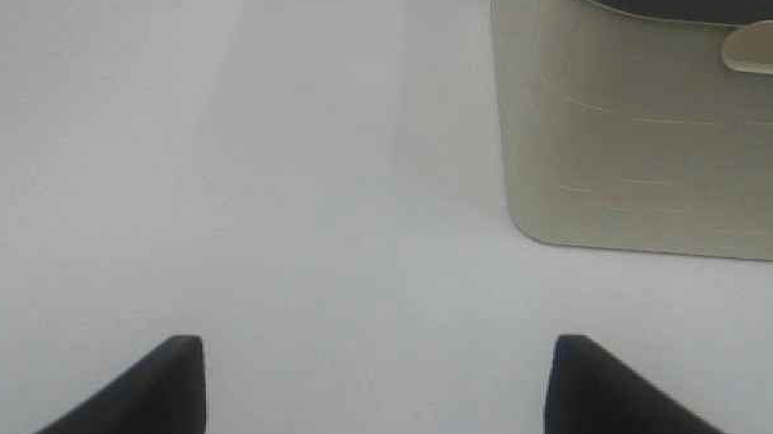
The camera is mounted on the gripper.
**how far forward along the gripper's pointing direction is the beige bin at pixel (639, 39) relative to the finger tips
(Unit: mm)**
around 197 millimetres

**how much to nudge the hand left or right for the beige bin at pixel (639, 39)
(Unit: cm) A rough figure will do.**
12 centimetres right

